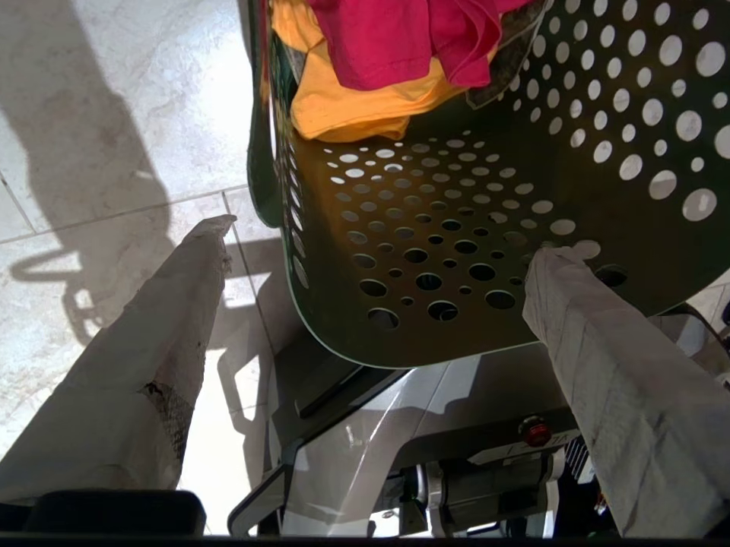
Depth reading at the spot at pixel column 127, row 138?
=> 49.8 cm.
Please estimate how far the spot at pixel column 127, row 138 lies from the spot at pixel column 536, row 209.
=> 40.3 cm.
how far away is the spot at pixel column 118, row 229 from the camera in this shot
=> 54.7 cm.
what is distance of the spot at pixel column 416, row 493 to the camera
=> 59.5 cm.
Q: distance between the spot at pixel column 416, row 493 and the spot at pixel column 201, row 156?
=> 46.3 cm.
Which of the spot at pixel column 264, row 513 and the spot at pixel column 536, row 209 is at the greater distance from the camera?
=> The spot at pixel column 264, row 513.
